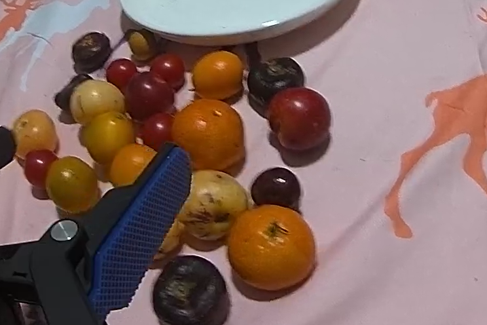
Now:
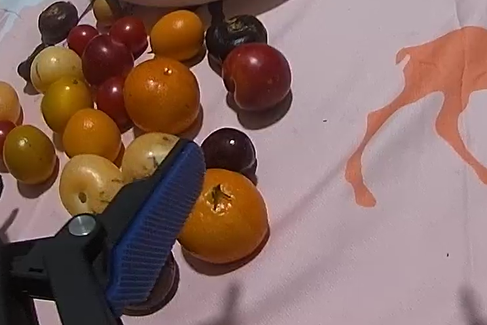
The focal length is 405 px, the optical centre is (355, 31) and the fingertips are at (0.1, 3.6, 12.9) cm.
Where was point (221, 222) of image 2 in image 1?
[279, 253]
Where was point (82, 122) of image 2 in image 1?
[131, 157]
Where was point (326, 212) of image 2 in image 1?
[369, 243]
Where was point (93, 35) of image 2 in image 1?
[135, 71]
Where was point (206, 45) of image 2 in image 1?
[247, 85]
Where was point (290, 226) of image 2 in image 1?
[336, 255]
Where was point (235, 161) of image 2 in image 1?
[285, 198]
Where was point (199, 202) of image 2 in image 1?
[255, 233]
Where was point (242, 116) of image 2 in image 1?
[285, 154]
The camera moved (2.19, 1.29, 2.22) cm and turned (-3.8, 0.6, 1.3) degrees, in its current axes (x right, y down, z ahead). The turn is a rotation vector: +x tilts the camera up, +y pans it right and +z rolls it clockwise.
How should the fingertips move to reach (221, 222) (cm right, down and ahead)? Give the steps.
Same point in image 1: (279, 253)
Lens distortion: too large to triangulate
Depth ≈ 15.1 cm
Right of the camera ≈ -5.7 cm
Down from the camera ≈ 8.1 cm
From the fingertips = (right, down, depth) - fingertips = (-5.7, 8.1, 15.1) - (0.1, 3.6, 12.9) = (-5.8, 4.5, 2.2) cm
If I closed now, would that point be between the fingertips? no
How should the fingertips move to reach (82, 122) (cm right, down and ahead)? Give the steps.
Same point in image 1: (131, 157)
Lens distortion: too large to triangulate
Depth ≈ 18.8 cm
Right of the camera ≈ -15.6 cm
Down from the camera ≈ 5.2 cm
From the fingertips = (right, down, depth) - fingertips = (-15.6, 5.2, 18.8) - (0.1, 3.6, 12.9) = (-15.7, 1.6, 5.9) cm
If I closed now, would that point be between the fingertips? no
